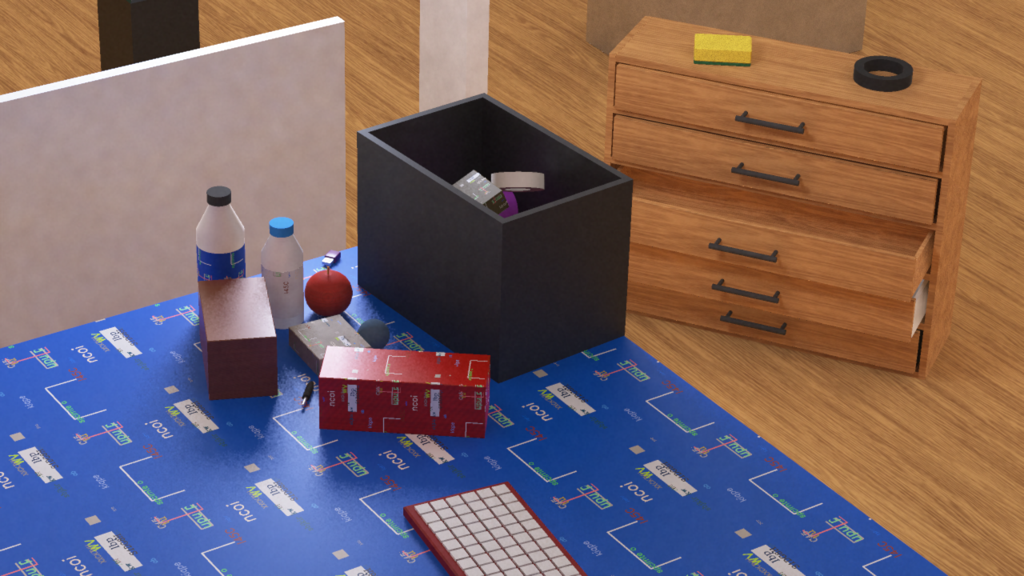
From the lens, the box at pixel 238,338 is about 10.0 feet away.
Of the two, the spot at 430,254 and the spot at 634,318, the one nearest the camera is the spot at 430,254.
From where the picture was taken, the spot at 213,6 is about 21.0 feet away.
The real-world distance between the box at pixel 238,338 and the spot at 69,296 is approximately 2.1 feet.
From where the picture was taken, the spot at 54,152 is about 11.5 feet away.
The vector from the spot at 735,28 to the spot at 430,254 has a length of 9.6 feet.
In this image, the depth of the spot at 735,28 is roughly 19.7 feet.
